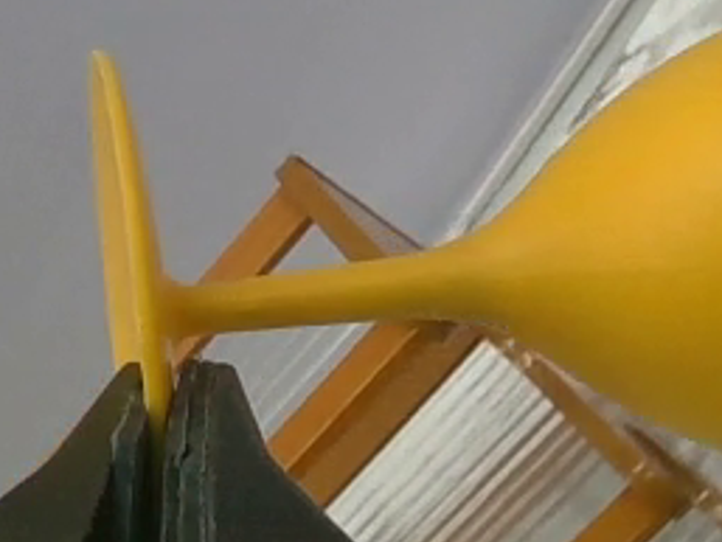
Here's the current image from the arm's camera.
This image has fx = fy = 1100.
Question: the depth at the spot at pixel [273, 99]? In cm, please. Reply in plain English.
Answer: The spot at pixel [273, 99] sits about 65.8 cm away.

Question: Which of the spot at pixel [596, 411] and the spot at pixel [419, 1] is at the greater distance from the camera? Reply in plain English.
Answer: I'd go with the spot at pixel [419, 1].

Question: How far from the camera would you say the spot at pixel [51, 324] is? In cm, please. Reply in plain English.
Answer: Roughly 63.2 cm from the viewpoint.

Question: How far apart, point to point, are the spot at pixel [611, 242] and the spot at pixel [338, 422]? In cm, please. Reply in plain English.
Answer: 24.3 cm

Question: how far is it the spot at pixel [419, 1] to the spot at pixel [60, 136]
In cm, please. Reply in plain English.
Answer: 24.5 cm or so.

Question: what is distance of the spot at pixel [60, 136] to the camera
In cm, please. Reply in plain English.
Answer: Roughly 58.4 cm from the viewpoint.

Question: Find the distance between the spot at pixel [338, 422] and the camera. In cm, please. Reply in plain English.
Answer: It's 38.6 cm away.

